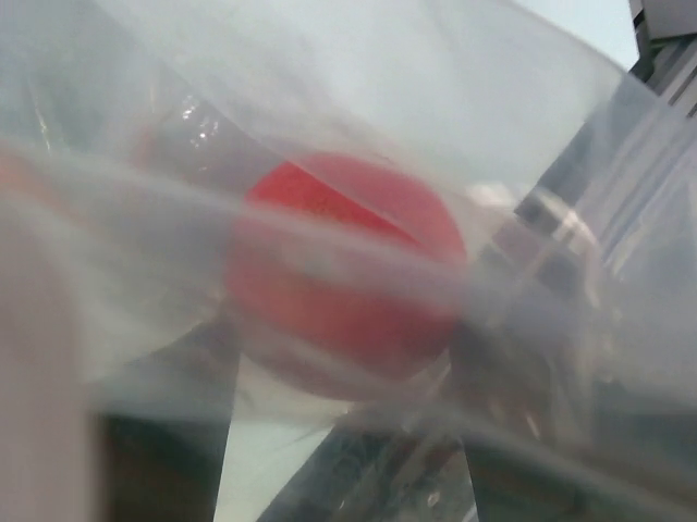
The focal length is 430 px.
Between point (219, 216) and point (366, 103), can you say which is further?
point (366, 103)

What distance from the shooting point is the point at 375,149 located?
200 mm

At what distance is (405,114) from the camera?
0.670 feet

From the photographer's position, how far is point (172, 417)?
0.084 m

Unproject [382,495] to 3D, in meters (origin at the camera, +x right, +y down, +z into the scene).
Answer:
(0.021, 0.146, 0.261)

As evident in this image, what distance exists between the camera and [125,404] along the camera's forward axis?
0.226 feet

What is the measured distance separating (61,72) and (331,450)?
21.0cm

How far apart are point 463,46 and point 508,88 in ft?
0.133

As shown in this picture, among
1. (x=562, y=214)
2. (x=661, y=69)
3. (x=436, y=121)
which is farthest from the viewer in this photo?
(x=661, y=69)

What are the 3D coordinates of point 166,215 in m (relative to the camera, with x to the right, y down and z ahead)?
(-0.064, -0.015, 0.149)

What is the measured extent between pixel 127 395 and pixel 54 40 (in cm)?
11.7

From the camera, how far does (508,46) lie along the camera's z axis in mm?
229

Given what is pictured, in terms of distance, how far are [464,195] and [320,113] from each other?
0.099 m

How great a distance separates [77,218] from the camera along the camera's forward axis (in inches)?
5.45

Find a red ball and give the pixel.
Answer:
(343,273)

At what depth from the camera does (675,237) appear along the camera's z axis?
381 mm

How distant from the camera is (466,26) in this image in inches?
8.30

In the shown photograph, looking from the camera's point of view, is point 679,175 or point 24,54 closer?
point 24,54
